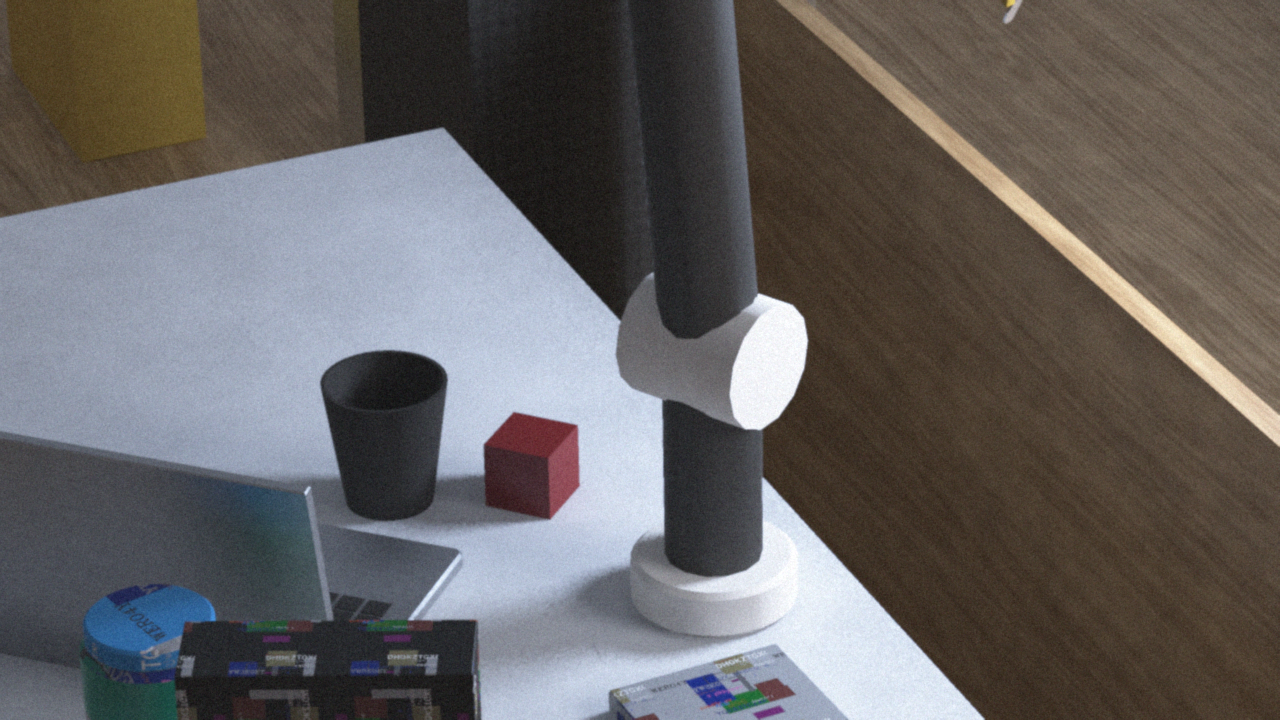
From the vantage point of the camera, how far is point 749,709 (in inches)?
113.66

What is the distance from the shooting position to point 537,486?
311.6cm

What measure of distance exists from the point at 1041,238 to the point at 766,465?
0.622 metres

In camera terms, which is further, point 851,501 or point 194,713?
point 851,501

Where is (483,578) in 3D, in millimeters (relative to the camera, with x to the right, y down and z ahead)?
(-105, 147, 3060)

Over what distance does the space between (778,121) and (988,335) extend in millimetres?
356

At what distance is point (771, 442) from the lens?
370.1 centimetres

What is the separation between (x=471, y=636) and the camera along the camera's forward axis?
260.2 cm

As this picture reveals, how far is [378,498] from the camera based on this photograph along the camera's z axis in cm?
311.6

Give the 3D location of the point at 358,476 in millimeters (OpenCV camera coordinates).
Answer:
(-193, 80, 3110)

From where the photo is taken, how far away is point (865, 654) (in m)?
2.969

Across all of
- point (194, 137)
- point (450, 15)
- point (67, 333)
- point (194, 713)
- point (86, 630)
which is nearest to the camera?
point (194, 713)

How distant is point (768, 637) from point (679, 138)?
36.8 cm

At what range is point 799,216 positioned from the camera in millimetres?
3546

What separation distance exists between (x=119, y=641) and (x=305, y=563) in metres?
0.137

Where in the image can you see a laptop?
(186, 540)

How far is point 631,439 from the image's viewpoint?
3220mm

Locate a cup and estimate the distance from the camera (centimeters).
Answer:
(386,430), 308.0 centimeters

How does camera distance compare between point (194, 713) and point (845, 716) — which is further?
point (845, 716)
